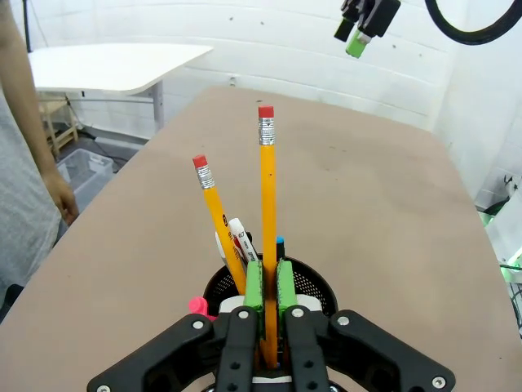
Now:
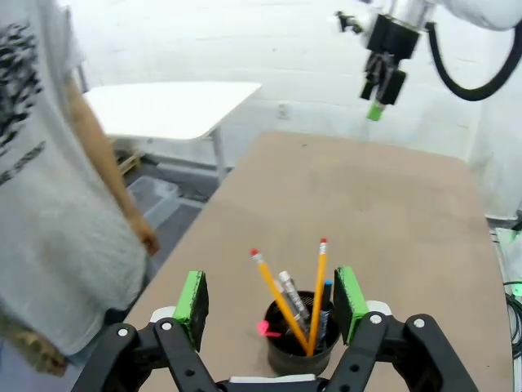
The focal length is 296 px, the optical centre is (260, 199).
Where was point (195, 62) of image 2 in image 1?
[145, 28]
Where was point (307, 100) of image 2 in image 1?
[259, 74]
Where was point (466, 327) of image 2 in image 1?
[469, 310]
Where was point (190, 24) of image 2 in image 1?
out of view
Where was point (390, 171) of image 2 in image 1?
[358, 134]
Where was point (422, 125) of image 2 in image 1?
[378, 109]
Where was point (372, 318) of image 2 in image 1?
on the gripper
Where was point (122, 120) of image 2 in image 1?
[58, 74]
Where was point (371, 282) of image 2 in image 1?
[349, 253]
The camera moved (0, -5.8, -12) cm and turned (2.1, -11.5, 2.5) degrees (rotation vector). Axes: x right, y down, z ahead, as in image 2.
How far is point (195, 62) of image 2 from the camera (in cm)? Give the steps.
Same point in image 1: (145, 28)
Lens distortion: too large to triangulate
Depth by eye ≈ 169.8 cm
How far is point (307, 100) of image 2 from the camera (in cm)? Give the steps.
Same point in image 1: (259, 74)
Lens distortion: too large to triangulate
Depth by eye ≈ 163.0 cm
